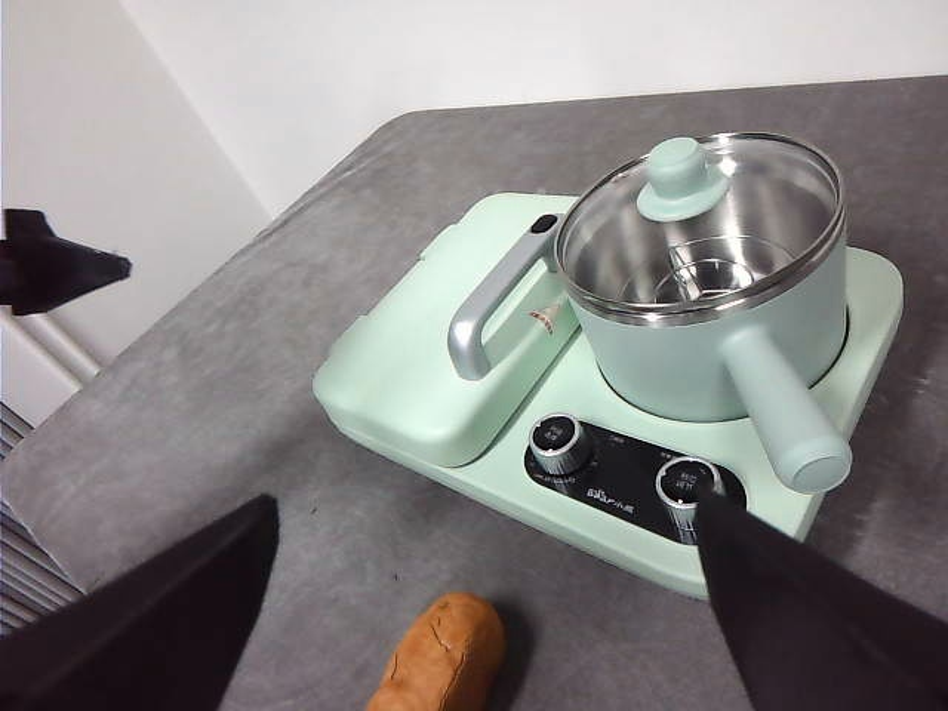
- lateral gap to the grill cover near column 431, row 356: Left 1.5 inches
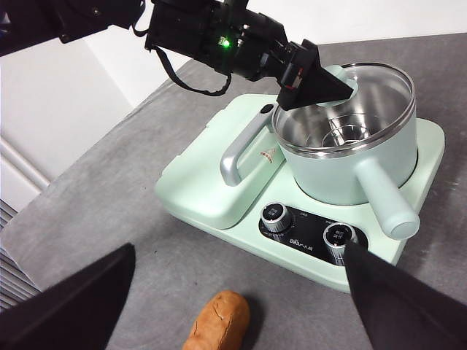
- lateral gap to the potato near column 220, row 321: Left 0.8 inches
